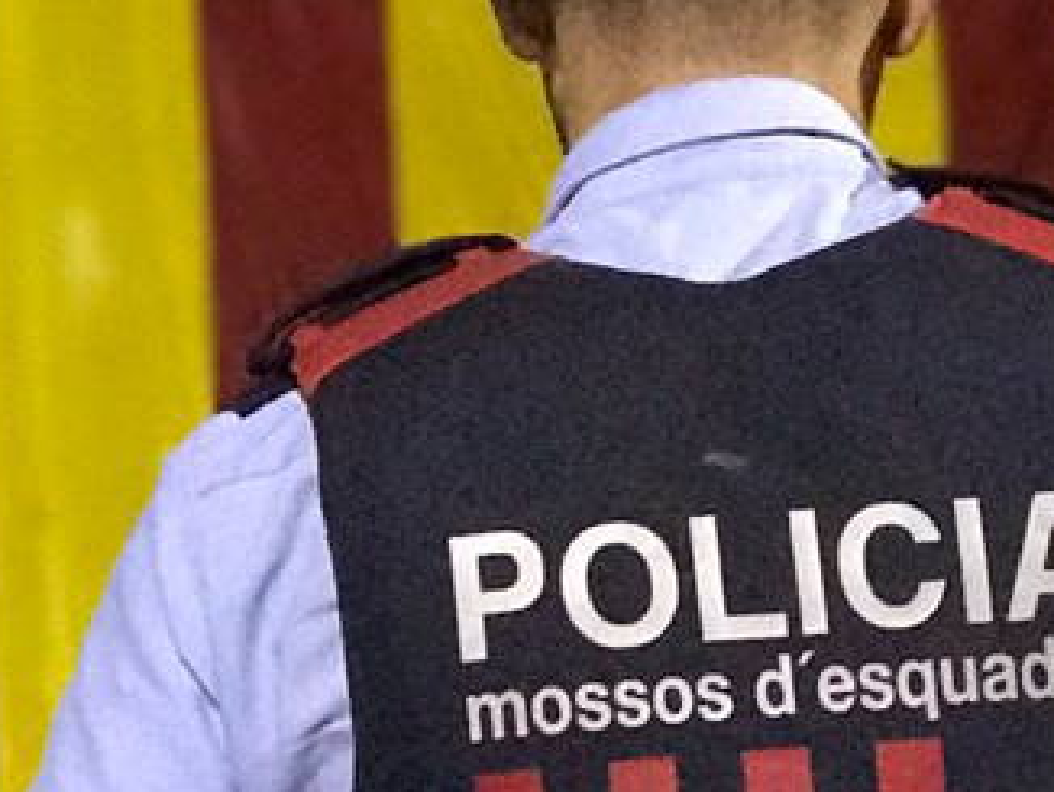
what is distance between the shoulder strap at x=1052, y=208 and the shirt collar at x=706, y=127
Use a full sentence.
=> The distance of the shoulder strap at x=1052, y=208 from the shirt collar at x=706, y=127 is about 0.14 m.
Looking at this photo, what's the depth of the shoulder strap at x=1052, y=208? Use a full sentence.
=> The camera depth at the shoulder strap at x=1052, y=208 is 1.40 m.
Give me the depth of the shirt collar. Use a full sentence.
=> The estimated depth of the shirt collar from the camera is 1.42 m.
